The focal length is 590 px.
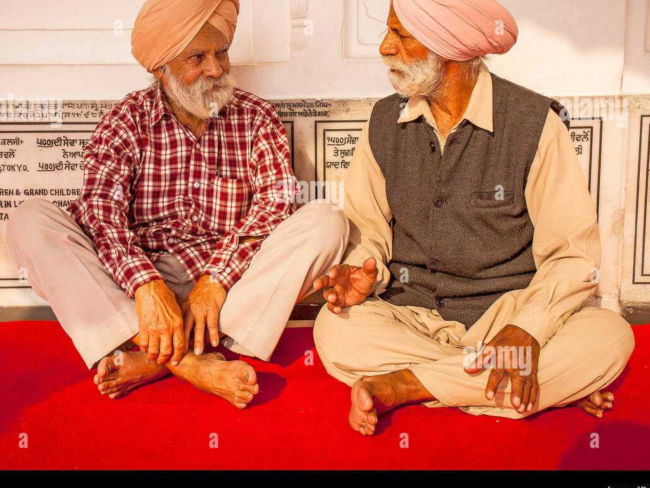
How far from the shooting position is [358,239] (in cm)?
255

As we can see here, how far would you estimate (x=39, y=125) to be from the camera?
326 centimetres

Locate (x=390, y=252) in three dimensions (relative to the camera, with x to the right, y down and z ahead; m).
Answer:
(0.28, 0.04, 2.54)

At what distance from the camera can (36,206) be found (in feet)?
7.66

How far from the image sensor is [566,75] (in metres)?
3.24

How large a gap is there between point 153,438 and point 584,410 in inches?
59.4

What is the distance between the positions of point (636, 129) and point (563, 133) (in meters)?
1.34

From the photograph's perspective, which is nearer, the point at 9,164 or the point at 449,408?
the point at 449,408

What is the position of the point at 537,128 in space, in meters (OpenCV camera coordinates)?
(0.79, -0.43, 2.21)

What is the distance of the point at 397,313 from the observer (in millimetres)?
2328

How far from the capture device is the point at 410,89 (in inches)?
91.3

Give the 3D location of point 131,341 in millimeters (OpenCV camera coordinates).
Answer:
(-756, 380, 2320)

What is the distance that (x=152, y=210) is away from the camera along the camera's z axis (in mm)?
2647

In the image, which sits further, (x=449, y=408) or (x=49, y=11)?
(x=49, y=11)

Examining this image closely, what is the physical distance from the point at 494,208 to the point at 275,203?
0.90m

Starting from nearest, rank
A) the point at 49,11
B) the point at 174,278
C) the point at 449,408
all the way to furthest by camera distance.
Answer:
the point at 449,408 < the point at 174,278 < the point at 49,11

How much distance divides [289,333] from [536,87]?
1.89 meters

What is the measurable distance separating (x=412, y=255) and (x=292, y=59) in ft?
4.76

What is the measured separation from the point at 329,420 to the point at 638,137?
2399 mm

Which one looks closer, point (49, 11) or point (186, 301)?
point (186, 301)

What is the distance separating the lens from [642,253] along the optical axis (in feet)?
11.2

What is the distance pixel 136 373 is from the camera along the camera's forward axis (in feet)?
7.35
